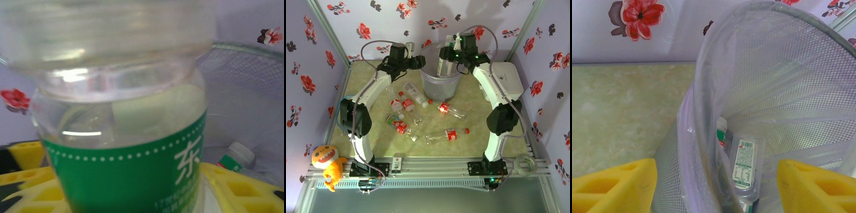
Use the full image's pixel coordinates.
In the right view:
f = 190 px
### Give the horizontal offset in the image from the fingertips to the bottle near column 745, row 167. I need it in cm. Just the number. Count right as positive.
+4.8

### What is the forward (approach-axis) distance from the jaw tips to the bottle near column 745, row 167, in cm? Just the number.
14.8

